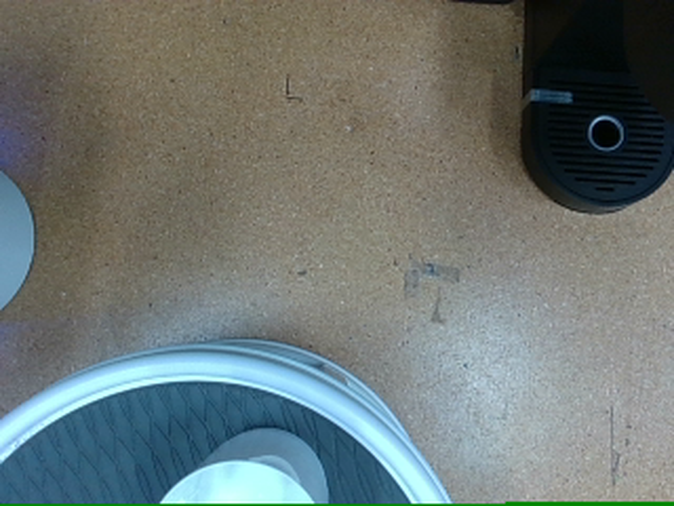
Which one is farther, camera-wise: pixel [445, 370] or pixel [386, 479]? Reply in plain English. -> Of pixel [445, 370] and pixel [386, 479], the one sitting further away is pixel [445, 370].
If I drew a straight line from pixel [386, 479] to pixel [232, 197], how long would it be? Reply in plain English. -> Taking depth into account, pixel [386, 479] and pixel [232, 197] are 27.5 cm apart.
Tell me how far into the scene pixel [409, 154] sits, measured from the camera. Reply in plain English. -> Relative to the camera, pixel [409, 154] sits at a depth of 53.2 cm.
